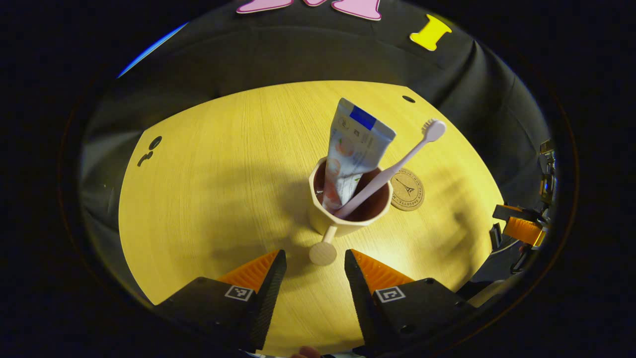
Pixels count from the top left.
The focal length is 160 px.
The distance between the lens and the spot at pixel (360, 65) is 353mm.
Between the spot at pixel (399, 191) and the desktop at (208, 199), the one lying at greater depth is the spot at pixel (399, 191).
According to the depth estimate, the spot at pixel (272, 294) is 81mm from the camera.
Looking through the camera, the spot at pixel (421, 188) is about 265mm away.
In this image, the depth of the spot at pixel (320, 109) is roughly 344mm.
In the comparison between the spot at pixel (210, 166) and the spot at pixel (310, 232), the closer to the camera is the spot at pixel (310, 232).
